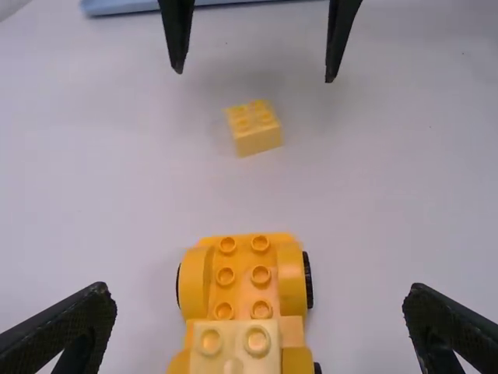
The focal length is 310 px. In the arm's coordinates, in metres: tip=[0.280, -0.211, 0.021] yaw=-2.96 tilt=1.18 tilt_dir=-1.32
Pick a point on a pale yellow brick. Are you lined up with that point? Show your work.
Pale yellow brick: pixel (235, 346)
Where the gripper would land, going straight down: (267, 322)
Error right in the image ≈ -0.012 m
Error up in the image ≈ -0.008 m
Image right, in the arm's axes = (cos(yaw), sin(yaw)) = (cos(-2.96), sin(-2.96)) = (-0.984, -0.181)
Image up, in the arm's axes = (-sin(yaw), cos(yaw)) = (0.181, -0.984)
Move = error right · image right + error up · image up = -0.012 · (-0.984, -0.181) + (-0.008) · (0.181, -0.984) = (0.010, 0.010) m
New position = tip + move = (0.280, -0.211) + (0.010, 0.010) = (0.290, -0.201) m
Length of the move = √(0.010² + 0.010²) = 0.014 m
Lined up (within 0.02 m)? 0.014 < 0.02, so yes
